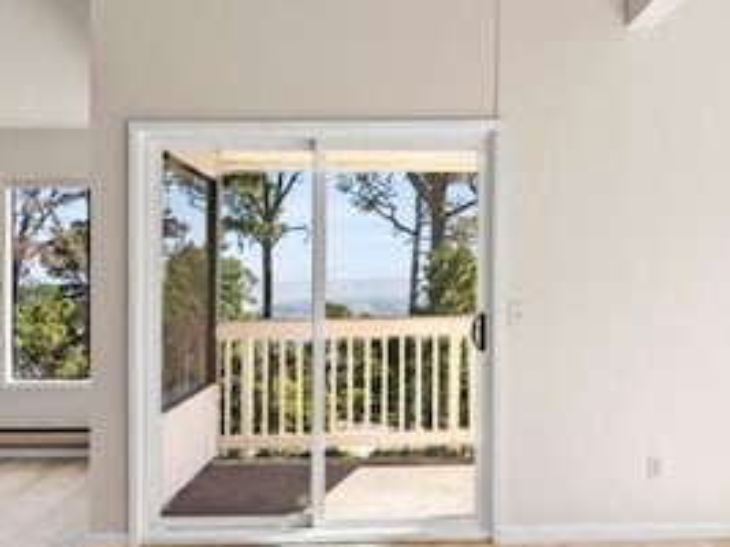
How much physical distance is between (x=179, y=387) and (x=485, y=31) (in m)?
2.31

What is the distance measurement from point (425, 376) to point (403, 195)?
0.98 meters

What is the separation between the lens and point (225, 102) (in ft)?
15.1

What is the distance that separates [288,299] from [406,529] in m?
1.24

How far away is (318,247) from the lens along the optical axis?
15.5 feet

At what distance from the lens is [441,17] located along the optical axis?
4.61m

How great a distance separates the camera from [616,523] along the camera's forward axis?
458 centimetres

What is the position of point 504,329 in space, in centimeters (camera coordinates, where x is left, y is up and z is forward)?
(-67, -27, 459)

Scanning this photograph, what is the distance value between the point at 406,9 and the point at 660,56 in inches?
49.2

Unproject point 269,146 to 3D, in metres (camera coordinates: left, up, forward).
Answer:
(0.45, 0.61, 4.68)

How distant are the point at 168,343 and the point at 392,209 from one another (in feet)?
4.19

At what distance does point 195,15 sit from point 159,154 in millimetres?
679

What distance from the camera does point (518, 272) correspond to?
461 centimetres

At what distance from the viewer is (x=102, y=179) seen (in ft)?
15.1

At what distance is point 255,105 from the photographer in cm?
462

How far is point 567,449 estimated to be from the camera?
4601 millimetres

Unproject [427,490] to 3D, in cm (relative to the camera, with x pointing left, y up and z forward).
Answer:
(-33, -113, 502)

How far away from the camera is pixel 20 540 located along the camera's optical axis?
4.83 metres
